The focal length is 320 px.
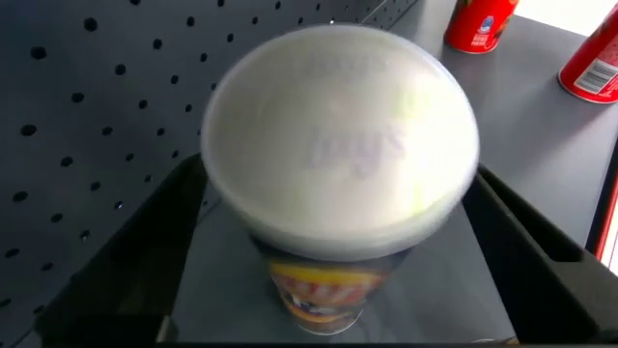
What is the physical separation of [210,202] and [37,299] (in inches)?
5.24

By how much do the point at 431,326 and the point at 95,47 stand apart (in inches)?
10.75

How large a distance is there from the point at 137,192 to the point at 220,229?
0.264 ft

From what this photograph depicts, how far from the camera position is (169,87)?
20.6cm

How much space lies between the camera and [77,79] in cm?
16.1

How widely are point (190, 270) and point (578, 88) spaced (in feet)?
1.467

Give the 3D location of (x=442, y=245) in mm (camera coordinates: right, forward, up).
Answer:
(111, 262, -53)

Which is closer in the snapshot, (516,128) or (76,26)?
(76,26)

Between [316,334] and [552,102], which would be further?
[552,102]

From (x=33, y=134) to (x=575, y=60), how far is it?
48.2 centimetres

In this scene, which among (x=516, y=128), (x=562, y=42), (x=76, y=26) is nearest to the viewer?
(x=76, y=26)

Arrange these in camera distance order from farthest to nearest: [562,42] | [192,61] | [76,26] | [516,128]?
1. [562,42]
2. [516,128]
3. [192,61]
4. [76,26]

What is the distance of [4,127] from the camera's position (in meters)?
0.147

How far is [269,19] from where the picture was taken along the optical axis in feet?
0.828

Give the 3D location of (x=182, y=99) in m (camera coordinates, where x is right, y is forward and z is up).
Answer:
(-0.090, 0.218, 0.058)

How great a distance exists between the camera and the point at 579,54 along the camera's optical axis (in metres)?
0.336

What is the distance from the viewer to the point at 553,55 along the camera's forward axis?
0.395 metres

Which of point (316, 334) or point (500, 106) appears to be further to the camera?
point (500, 106)

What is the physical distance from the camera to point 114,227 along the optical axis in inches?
8.74

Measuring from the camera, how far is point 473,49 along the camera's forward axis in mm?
382

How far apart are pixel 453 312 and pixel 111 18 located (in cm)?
28.6

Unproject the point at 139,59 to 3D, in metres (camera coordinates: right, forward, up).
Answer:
(-0.100, 0.182, 0.072)

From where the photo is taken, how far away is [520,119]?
13.25 inches
